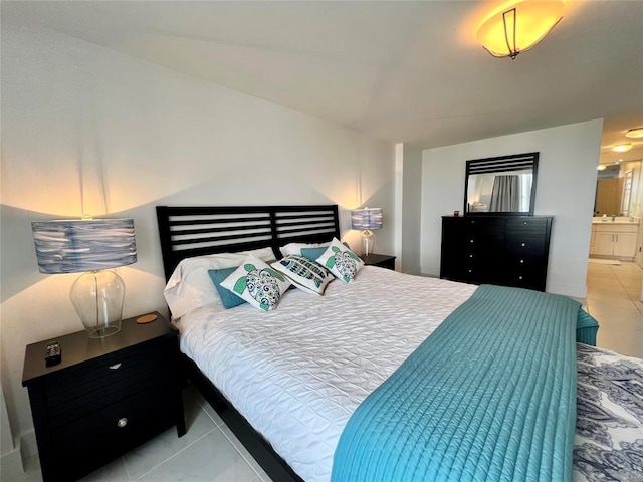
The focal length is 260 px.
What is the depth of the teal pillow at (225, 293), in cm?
191.0
